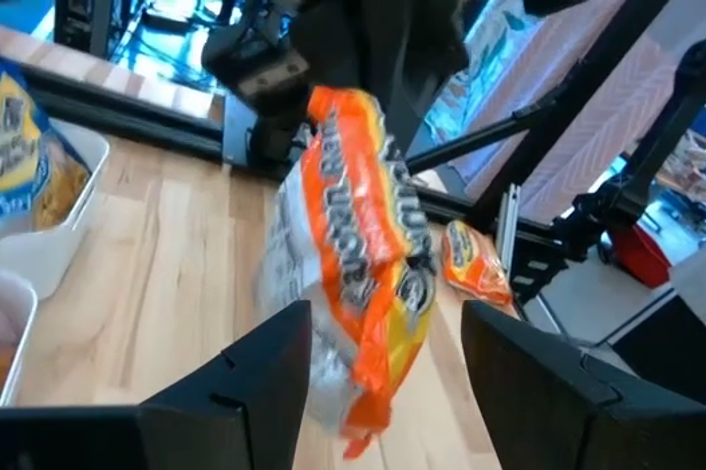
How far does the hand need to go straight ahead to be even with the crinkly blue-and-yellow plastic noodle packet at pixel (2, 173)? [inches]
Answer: approx. 7.8 in
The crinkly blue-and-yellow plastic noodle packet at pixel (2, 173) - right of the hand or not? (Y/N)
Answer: N
